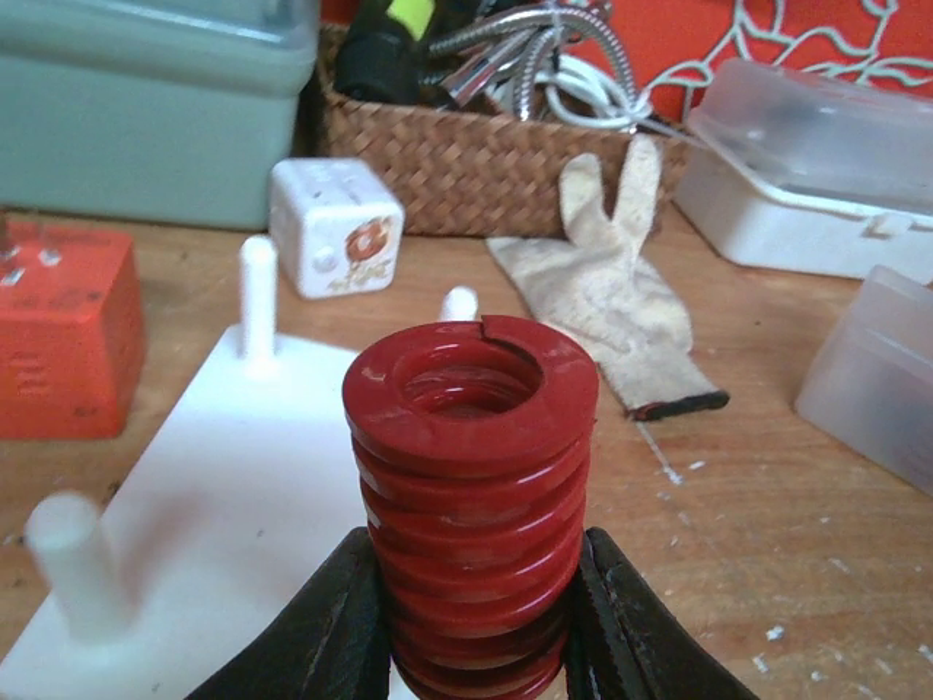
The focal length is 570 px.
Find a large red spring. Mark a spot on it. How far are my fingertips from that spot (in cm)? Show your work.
Where the fingertips would meet: pixel (480, 556), depth ≈ 9.5 cm
Large red spring: pixel (470, 483), depth ≈ 6.3 cm
Forward = object depth - fingertip depth = 6.3 - 9.5 = -3.2 cm
Right of the fingertips ≈ -0.1 cm
Down from the fingertips ≈ -2.0 cm
Straight-line distance = √(forward² + right² + down²) = √((-3.2)² + (-0.1)² + (-2.0)²) = 3.8 cm
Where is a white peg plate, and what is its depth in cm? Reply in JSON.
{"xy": [220, 483], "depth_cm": 20.4}
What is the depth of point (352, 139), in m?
0.33
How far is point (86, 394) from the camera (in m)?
0.20
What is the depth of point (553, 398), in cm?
6.7
